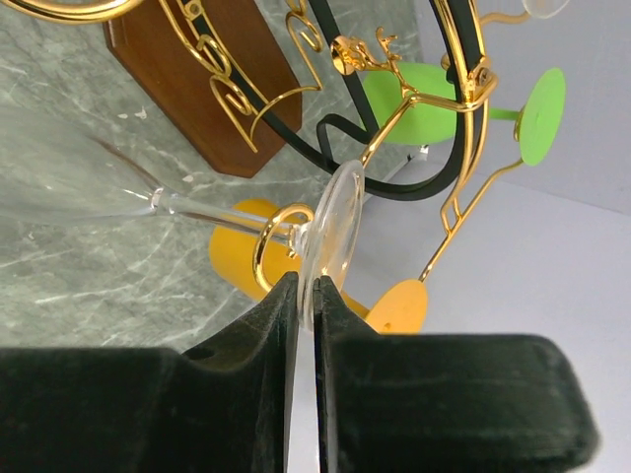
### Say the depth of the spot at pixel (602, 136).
Relative to the camera, the spot at pixel (602, 136) sits at a depth of 0.450 metres.

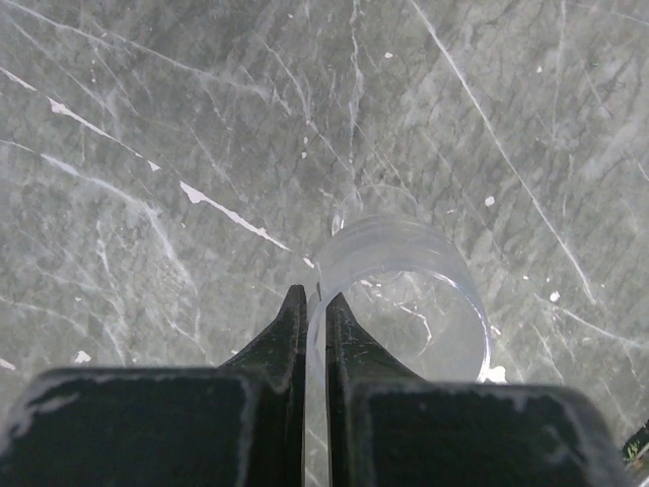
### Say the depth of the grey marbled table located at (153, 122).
Relative to the camera, the grey marbled table located at (153, 122) sits at a depth of 0.301 metres.

